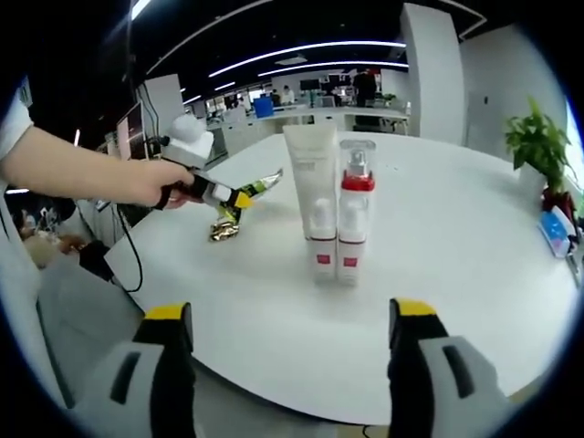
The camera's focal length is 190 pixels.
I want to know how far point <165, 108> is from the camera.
It's roughly 291.7 centimetres from the lens.
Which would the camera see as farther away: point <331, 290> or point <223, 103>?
That would be point <223, 103>.
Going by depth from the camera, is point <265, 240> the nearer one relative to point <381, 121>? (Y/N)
Y
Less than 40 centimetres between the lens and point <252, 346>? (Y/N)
Y
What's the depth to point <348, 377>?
Point <348, 377> sits about 13.4 centimetres away.
